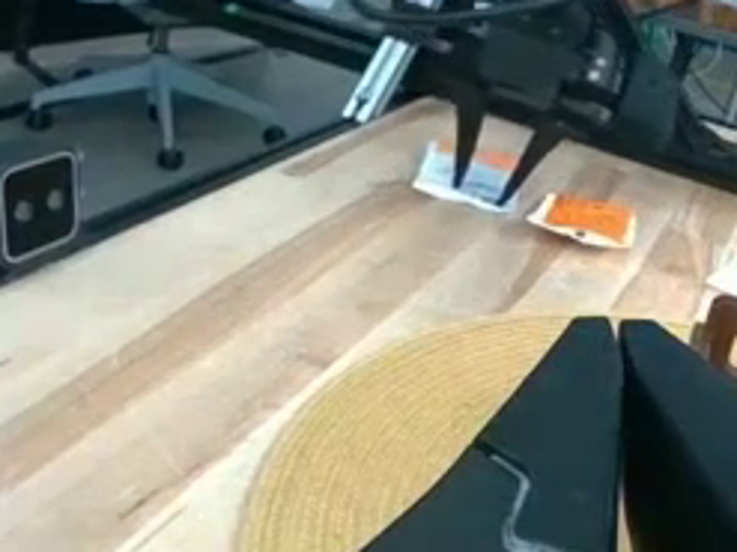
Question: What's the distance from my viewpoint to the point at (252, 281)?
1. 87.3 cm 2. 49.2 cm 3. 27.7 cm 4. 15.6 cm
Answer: 2. 49.2 cm

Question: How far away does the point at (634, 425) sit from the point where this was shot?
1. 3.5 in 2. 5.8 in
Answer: 1. 3.5 in

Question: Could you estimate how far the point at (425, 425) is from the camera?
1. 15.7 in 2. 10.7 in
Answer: 1. 15.7 in

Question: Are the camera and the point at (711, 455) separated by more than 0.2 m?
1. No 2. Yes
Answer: 1. No

